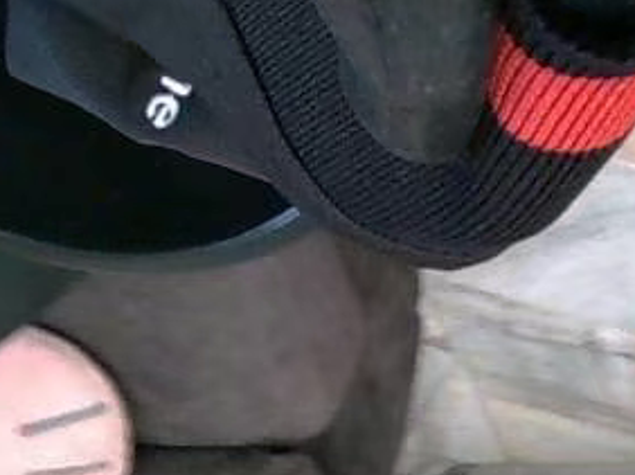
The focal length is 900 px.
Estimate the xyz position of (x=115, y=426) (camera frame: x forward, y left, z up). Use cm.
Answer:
(81.3, 17.5, -16.4)

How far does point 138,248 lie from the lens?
337 mm

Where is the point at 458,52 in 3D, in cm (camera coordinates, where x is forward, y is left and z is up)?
(6.9, -1.1, 1.4)

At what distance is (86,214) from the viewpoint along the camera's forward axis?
350 mm

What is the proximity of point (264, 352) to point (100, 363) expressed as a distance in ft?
0.469

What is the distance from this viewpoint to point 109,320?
77.7 centimetres

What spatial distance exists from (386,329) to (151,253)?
0.739 m

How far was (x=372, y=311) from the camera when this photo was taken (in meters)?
1.021

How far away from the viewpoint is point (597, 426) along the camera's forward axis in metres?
1.333

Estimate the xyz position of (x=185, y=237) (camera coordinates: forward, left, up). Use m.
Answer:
(0.333, 0.047, 0.001)

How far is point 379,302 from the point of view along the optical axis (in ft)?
3.431

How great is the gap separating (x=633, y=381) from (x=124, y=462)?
74.2cm

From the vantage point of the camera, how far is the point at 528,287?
1186mm

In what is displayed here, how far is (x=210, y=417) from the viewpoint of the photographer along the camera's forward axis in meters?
0.870

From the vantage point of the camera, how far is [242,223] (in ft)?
1.054

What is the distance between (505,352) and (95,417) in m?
0.672
